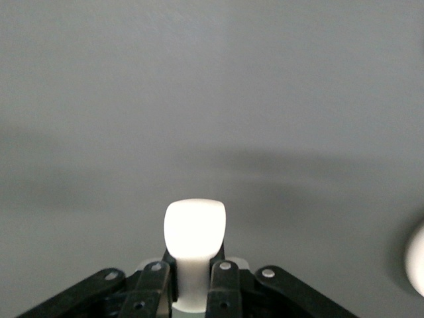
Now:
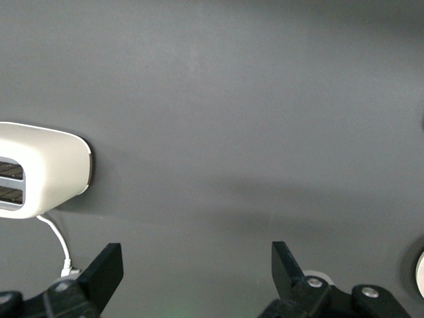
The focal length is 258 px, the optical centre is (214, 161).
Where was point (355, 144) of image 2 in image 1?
[326, 83]
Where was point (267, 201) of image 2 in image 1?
[202, 176]
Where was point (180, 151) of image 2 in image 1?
[63, 107]
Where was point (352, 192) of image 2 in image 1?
[323, 156]
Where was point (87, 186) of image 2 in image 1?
out of view
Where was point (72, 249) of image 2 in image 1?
out of view
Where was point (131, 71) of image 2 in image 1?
out of view
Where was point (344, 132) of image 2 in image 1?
[308, 64]
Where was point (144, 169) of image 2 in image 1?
[14, 139]
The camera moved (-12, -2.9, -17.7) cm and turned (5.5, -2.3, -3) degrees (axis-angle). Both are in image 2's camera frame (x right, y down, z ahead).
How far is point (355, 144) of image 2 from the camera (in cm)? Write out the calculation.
In image 1: (326, 83)
Lens distortion: small
Without the rotation = (326, 83) rotated by (-5.5, 2.3, 3) degrees = (339, 114)
Parallax in y = 114 - 144 = -30 px
Pixels from centre = 114 - 161 = -47 px
Depth = (focal length × move down - pixels from centre × move ahead) / parallax = (258 × (-2.9) - (-47) × (-17.7)) / (-30) = (-748.2 - 831.9) / (-30) = -1580.1 / (-30) = 52.7 cm
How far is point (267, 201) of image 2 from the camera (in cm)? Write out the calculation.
In image 1: (202, 176)
Lens distortion: small
Without the rotation = (202, 176) rotated by (-5.5, 2.3, 3) degrees = (211, 201)
Parallax in x = 211 - 267 = -56 px
Pixels from centre = 211 - 214 = -3 px
Depth = (focal length × move right - pixels from centre × move ahead) / parallax = (258 × (-12) - (-3) × (-17.7)) / (-56) = (-3096 - 53.1) / (-56) = -3149.1 / (-56) = 56.2 cm
